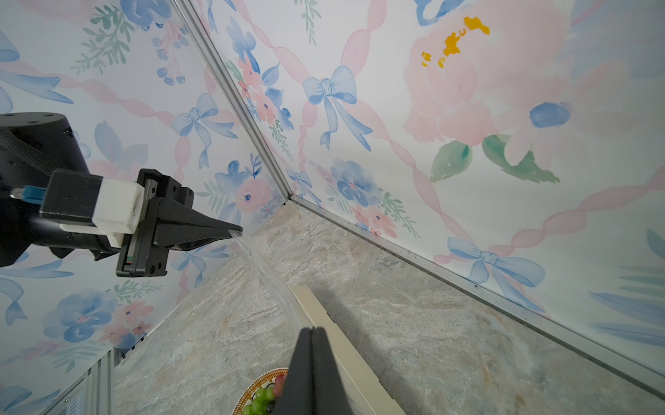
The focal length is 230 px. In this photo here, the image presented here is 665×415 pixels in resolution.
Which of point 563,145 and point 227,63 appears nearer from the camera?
point 563,145

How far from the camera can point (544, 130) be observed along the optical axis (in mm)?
256

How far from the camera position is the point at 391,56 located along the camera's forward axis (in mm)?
326

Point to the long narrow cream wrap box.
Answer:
(342, 341)

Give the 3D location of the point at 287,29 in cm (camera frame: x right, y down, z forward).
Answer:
(-5.6, -30.8, 43.2)

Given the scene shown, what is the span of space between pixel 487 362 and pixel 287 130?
0.644m

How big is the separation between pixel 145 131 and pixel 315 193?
507 millimetres

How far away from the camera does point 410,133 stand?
1.254ft

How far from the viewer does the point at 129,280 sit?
70.2cm

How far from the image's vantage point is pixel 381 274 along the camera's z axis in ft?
1.834

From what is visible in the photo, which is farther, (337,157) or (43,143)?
(337,157)

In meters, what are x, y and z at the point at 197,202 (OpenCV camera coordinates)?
(-0.396, -0.015, 0.769)

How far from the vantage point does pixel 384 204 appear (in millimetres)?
552

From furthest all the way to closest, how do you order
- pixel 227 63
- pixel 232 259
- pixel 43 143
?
pixel 232 259 → pixel 227 63 → pixel 43 143

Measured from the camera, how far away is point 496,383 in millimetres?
370

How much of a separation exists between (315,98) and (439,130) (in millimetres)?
262

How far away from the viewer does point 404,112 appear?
1.201 ft

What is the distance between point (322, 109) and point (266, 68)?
7.09 inches
